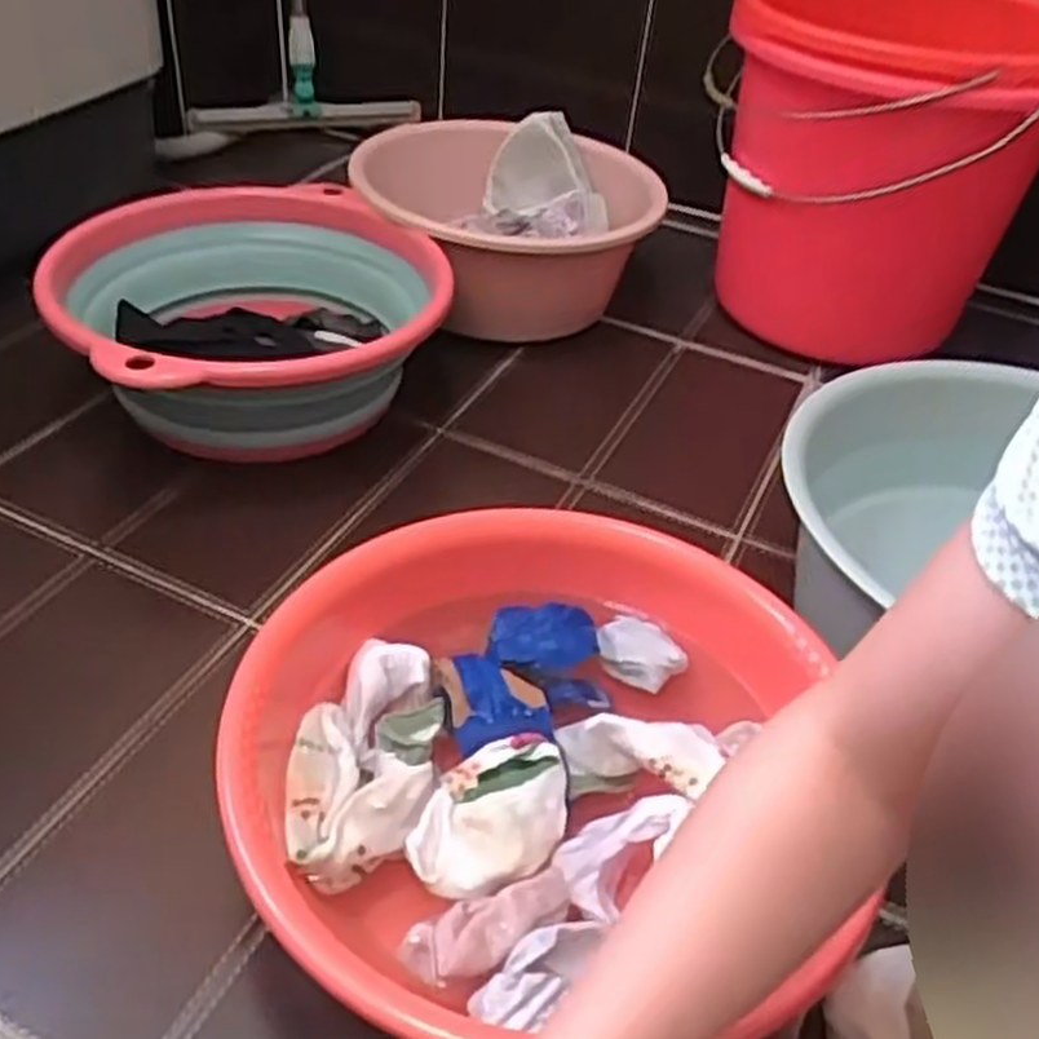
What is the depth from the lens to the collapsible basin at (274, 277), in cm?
91.6
